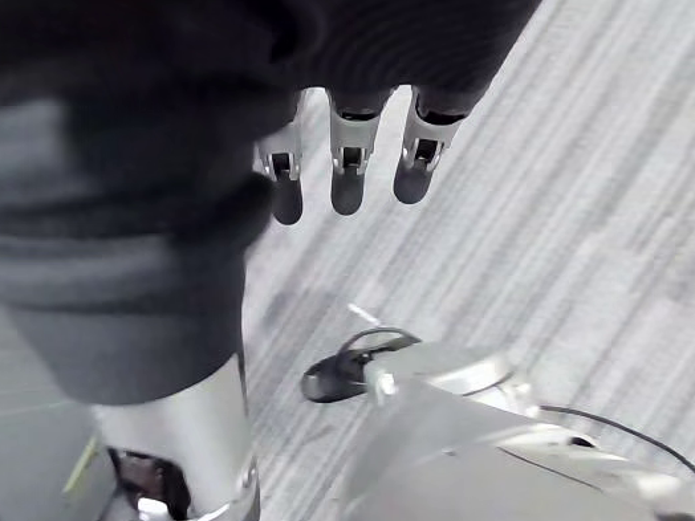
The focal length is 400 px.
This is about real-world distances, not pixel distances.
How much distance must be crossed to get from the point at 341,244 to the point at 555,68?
441 mm

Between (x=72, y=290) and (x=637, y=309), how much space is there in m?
0.694

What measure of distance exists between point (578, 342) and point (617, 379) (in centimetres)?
7.0

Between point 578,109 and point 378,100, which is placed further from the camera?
point 578,109

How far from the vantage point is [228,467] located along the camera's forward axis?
0.071m

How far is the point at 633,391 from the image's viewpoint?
560 mm

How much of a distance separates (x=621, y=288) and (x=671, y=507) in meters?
0.505

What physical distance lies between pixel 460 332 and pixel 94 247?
1.981 ft

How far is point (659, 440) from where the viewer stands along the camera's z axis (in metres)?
0.545

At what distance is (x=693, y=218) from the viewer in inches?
22.95

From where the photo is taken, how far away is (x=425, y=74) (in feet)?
0.226

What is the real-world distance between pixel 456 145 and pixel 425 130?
57.2cm

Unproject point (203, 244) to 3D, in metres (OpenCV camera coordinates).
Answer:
(-0.019, -0.002, 0.054)

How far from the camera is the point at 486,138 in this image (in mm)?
650

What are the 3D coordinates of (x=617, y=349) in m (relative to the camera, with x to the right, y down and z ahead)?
(0.383, 0.127, 0.572)

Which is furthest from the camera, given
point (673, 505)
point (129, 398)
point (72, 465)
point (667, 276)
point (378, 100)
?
point (667, 276)

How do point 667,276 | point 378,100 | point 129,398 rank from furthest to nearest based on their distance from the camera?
point 667,276 > point 378,100 > point 129,398

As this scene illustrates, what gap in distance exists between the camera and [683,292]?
0.570m

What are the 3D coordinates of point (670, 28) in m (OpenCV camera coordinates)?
(0.502, -0.361, 0.631)

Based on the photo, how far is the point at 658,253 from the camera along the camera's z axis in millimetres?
583

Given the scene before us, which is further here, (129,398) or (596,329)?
(596,329)

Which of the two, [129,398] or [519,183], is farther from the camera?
[519,183]

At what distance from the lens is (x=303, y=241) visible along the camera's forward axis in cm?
67.5
